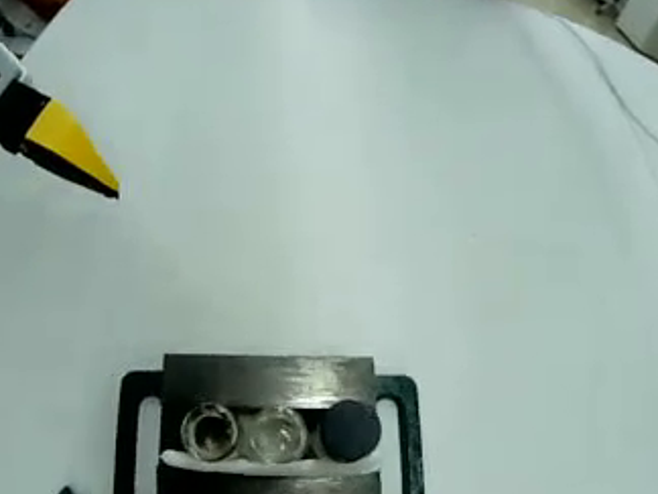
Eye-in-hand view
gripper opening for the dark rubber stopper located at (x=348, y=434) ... 0.7 in
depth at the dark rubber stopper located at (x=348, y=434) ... 4.9 in
